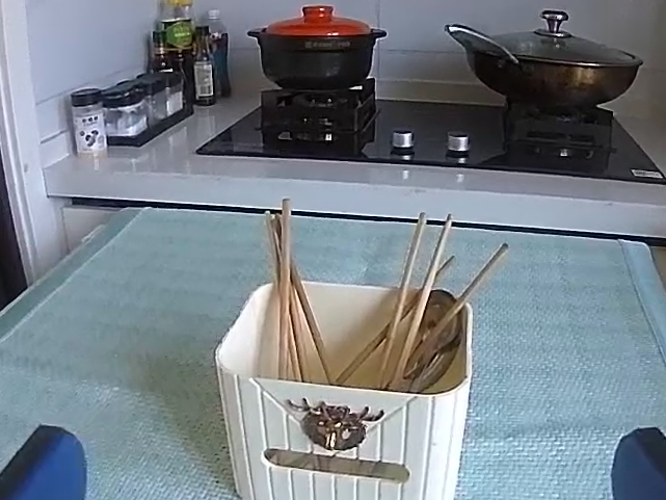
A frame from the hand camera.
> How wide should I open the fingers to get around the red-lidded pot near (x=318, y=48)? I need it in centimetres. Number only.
20.1
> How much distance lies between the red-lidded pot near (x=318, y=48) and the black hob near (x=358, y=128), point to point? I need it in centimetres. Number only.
15.9
